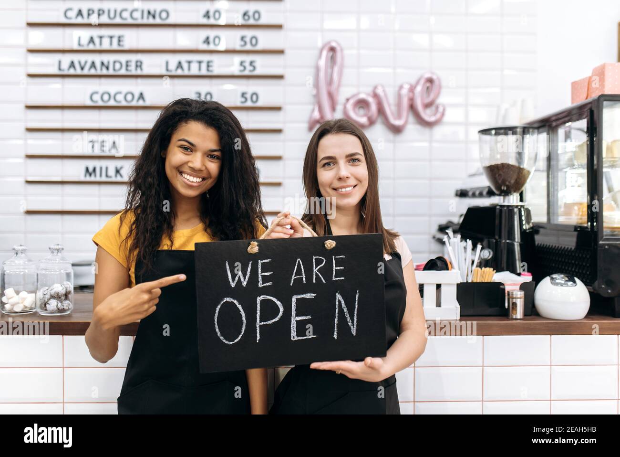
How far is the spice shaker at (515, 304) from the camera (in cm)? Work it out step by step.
Edges: (516, 289), (515, 319)
Physical size ≈ 10.2 cm
Apparent size = √((516 − 515)² + (319 − 289)²) = 30 px
Focal length ≈ 470 px
Depth = focal length × physical size / apparent size = 470 × 10.2 / 30 = 159.8 cm
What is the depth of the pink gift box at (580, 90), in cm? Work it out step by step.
Edges: (589, 76), (572, 104)
Physical size ≈ 13.8 cm
Apparent size = √((589 − 572)² + (104 − 76)²) = 33 px
Depth = focal length × physical size / apparent size = 470 × 13.8 / 33 = 196.5 cm
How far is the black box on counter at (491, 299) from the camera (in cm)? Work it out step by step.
Edges: (456, 299), (534, 298)
Physical size ≈ 27.6 cm
Apparent size = √((534 − 456)² + (299 − 298)²) = 78 px
Depth = focal length × physical size / apparent size = 470 × 27.6 / 78 = 166.3 cm
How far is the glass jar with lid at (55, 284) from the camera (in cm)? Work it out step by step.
Edges: (55, 244), (55, 315)
Physical size ≈ 24.5 cm
Apparent size = 315 − 244 = 71 px
Depth = focal length × physical size / apparent size = 470 × 24.5 / 71 = 162.2 cm
